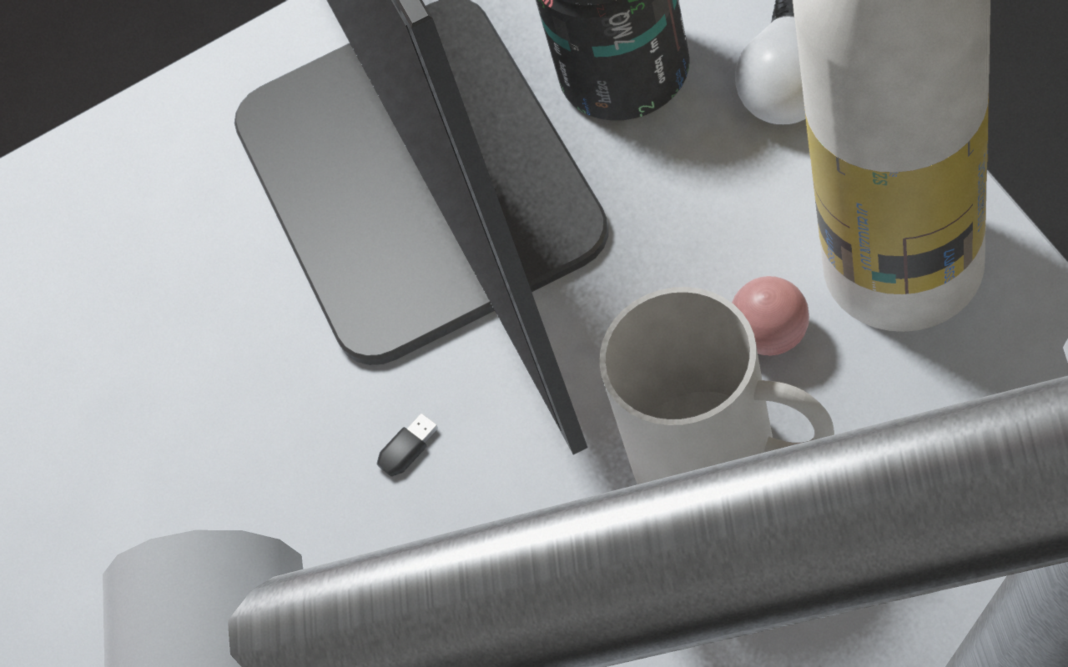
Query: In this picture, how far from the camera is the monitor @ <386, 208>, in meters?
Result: approx. 1.17 m
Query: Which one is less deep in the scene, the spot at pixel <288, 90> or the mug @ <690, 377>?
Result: the mug @ <690, 377>
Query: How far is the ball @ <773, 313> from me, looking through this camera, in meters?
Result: approx. 1.06 m
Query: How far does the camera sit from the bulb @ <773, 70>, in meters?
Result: approx. 1.12 m
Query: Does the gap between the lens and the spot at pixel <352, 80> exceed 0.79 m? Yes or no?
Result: yes
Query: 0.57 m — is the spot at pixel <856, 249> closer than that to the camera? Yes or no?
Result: no
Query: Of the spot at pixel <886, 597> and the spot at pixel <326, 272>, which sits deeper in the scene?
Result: the spot at pixel <326, 272>
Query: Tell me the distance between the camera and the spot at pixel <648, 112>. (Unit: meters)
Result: approx. 1.17 m
